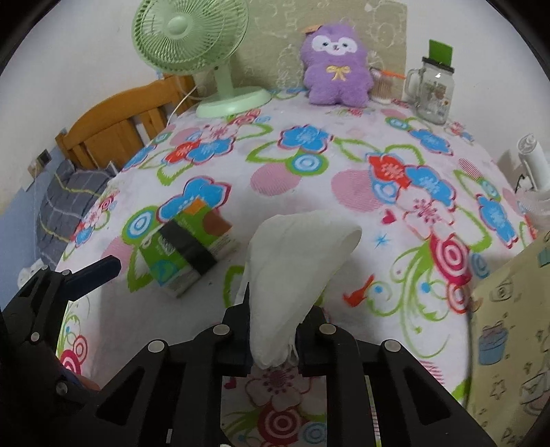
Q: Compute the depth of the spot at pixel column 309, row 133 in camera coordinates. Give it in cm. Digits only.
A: 27.3
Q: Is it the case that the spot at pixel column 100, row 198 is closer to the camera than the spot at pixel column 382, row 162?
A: Nope
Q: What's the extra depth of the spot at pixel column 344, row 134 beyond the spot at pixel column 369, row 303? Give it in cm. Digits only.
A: 13.6
